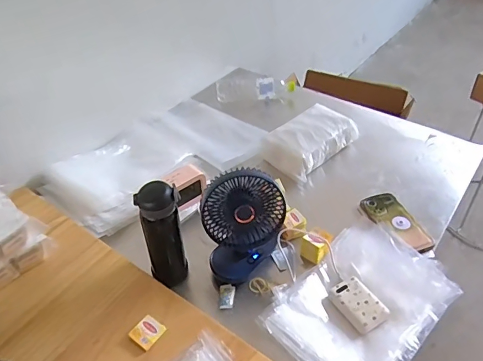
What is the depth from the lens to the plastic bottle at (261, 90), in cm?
126.2
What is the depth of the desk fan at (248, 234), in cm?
75.7
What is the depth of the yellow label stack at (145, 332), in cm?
65.9
